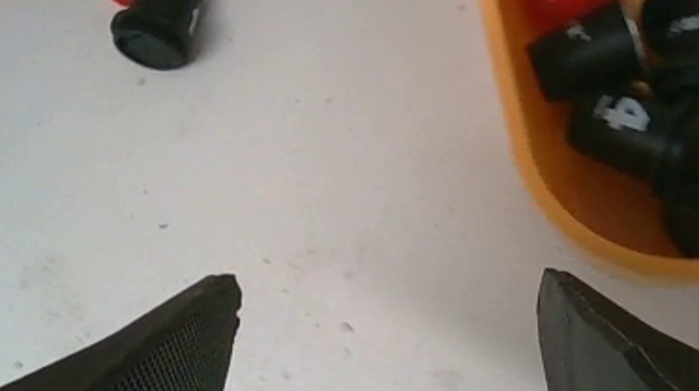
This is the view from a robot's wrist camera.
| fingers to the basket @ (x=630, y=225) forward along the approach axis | 84mm |
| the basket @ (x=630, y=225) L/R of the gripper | Right |
